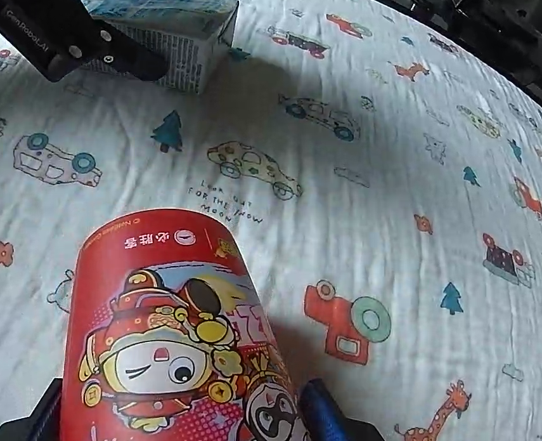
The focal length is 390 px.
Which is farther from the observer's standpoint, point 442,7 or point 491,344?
point 442,7

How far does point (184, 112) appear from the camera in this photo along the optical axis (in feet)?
0.70

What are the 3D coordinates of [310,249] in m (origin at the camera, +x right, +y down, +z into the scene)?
(0.019, 0.013, 0.185)

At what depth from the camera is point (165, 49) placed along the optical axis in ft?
0.65

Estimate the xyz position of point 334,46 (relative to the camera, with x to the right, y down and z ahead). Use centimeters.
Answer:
(5.8, -14.5, 30.2)

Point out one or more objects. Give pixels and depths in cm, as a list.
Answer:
- red paper cup (186,412): 6.8 cm
- cloth-covered table (313,120): 23.7 cm

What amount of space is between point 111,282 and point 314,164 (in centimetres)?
14.7

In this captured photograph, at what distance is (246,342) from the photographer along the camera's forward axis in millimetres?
87

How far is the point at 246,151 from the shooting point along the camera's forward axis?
0.21m

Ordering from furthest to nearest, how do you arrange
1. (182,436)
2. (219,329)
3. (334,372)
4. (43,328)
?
(334,372)
(43,328)
(219,329)
(182,436)

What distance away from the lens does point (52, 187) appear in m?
0.17

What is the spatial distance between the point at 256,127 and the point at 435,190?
11.9 cm

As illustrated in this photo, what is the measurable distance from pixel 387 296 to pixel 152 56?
172 mm

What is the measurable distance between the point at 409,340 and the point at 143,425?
0.14 meters

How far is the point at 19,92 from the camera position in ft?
0.64

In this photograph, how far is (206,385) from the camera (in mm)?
74

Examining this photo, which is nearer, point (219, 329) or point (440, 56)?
point (219, 329)

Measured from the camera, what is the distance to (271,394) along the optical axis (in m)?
0.08
